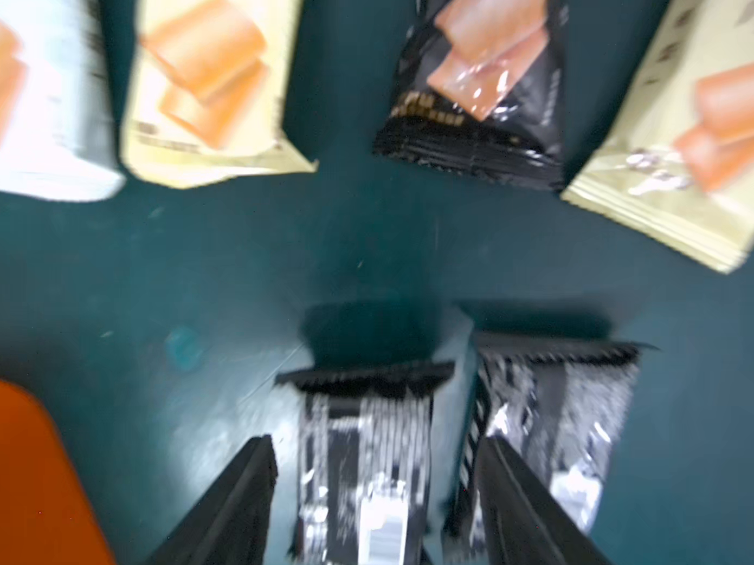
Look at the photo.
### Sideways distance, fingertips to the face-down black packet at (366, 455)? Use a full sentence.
Seen from the wrist camera, the face-down black packet at (366, 455) is offset from the fingertips by 0.1 cm to the right.

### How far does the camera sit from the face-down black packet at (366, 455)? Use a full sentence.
Looking through the camera, the face-down black packet at (366, 455) is about 11.1 cm away.

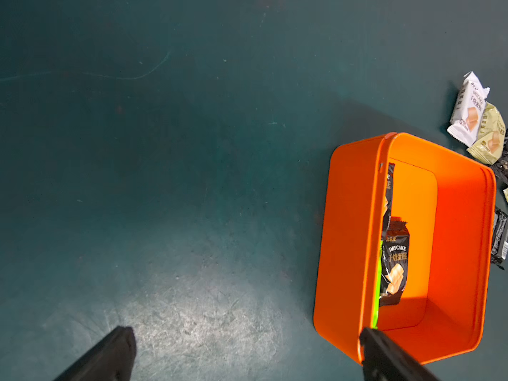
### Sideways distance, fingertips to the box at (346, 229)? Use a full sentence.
Seen from the wrist camera, the box is offset from the fingertips by 8.3 cm to the right.

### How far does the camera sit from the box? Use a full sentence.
Looking through the camera, the box is about 20.3 cm away.

